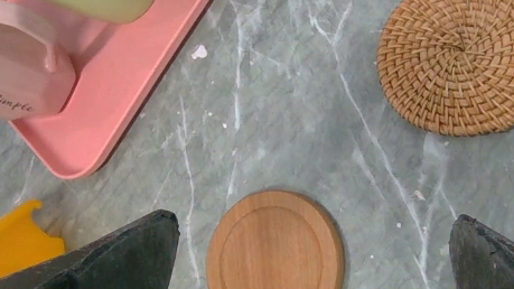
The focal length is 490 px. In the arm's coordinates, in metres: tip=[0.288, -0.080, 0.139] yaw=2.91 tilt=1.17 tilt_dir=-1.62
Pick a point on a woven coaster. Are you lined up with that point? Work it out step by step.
Woven coaster: pixel (472, 42)
Where the gripper would land, going straight down: (410, 247)
Offset right in the image ≈ 0.040 m
Offset up in the image ≈ 0.109 m
Image right, in the arm's axes = (cos(yaw), sin(yaw)) = (cos(2.91), sin(2.91)) = (-0.973, 0.230)
Image up, in the arm's axes = (-sin(yaw), cos(yaw)) = (-0.230, -0.973)
Move = offset right * image right + offset up * image up = 0.040 * (-0.973, 0.230) + 0.109 * (-0.230, -0.973) = (-0.064, -0.097) m
Target = tip + move = (0.288, -0.080) + (-0.064, -0.097) = (0.224, -0.177) m
Distance to move = sqrt((-0.064)^2 + (-0.097)^2) = 0.116 m
Lined up (within 0.02 m)? 0.116 >= 0.02, so no
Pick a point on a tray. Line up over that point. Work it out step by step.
Tray: pixel (122, 53)
Where the gripper would land, going straight down: (410, 247)
Offset right in the image ≈ -0.220 m
Offset up in the image ≈ 0.150 m
Image right, in the arm's axes = (cos(yaw), sin(yaw)) = (cos(2.91), sin(2.91)) = (-0.973, 0.230)
Image up, in the arm's axes = (-sin(yaw), cos(yaw)) = (-0.230, -0.973)
Move = offset right * image right + offset up * image up = -0.220 * (-0.973, 0.230) + 0.150 * (-0.230, -0.973) = (0.180, -0.197) m
Target = tip + move = (0.288, -0.080) + (0.180, -0.197) = (0.468, -0.277) m
Distance to move = sqrt(0.180^2 + (-0.197)^2) = 0.267 m
Lined up to begin with (within 0.02 m)? 0.267 >= 0.02, so no
